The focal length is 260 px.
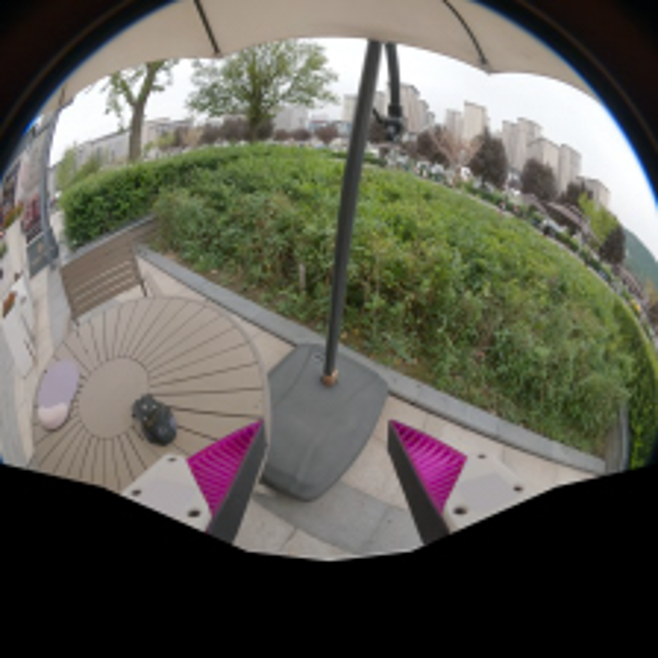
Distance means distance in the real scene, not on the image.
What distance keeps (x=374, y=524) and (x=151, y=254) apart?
3.286 meters

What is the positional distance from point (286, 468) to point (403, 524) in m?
0.649

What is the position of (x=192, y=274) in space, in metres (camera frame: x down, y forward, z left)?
(-0.502, 2.141, 1.288)

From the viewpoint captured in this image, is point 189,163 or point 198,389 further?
point 189,163

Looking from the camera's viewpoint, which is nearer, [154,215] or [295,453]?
[295,453]

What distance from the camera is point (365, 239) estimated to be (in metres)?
1.515

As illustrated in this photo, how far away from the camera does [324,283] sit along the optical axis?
1.760 meters

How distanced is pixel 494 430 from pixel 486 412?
0.479ft

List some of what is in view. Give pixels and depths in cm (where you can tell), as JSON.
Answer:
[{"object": "round slatted bench", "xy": [163, 353], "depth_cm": 55.4}, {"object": "broad green hedge", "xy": [442, 265]}, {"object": "canopy", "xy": [324, 24]}, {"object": "paved terrace floor", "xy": [353, 515], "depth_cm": 96.8}, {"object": "wooden seat", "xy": [101, 271]}, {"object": "dark mouse", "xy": [154, 421], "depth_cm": 38.2}]

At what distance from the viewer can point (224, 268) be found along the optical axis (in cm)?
221.8

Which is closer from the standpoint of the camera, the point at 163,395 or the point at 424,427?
the point at 163,395

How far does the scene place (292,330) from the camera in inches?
68.79

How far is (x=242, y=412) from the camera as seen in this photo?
1.572 ft

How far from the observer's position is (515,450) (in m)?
1.218

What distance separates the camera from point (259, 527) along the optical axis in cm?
86.8

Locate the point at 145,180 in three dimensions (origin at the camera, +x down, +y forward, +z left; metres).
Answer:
(-2.077, 2.413, 2.593)

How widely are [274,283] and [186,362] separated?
148.6 centimetres

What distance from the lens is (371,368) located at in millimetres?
1620
